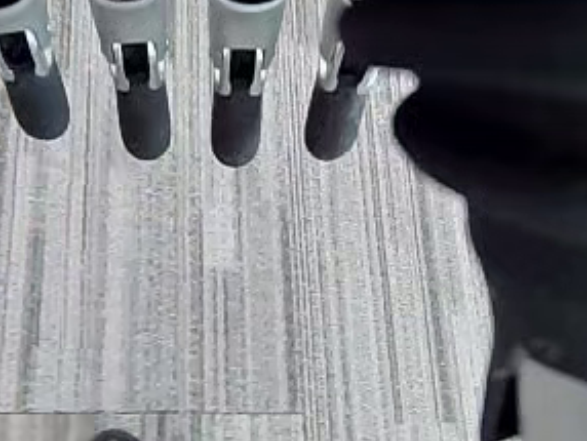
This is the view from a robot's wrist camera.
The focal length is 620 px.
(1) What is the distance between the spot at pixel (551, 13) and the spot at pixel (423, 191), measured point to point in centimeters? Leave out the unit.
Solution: 79.3
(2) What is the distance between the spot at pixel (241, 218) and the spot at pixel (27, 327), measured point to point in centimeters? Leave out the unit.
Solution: 26.4
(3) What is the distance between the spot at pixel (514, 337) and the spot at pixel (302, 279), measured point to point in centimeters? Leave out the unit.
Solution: 59.2
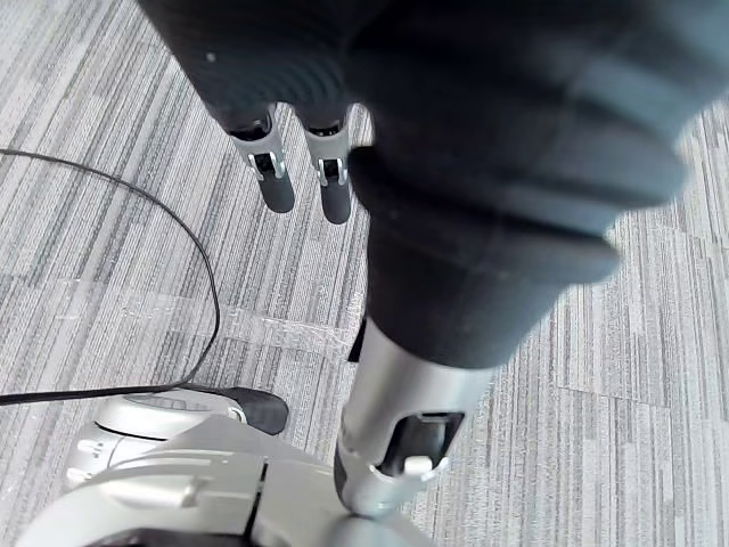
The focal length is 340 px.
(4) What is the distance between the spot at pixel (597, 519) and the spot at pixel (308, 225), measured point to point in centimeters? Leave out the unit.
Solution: 79.1
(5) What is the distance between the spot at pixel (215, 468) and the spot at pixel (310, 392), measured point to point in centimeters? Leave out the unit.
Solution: 45.8
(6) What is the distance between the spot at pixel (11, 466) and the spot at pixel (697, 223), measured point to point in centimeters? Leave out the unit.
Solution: 159.2
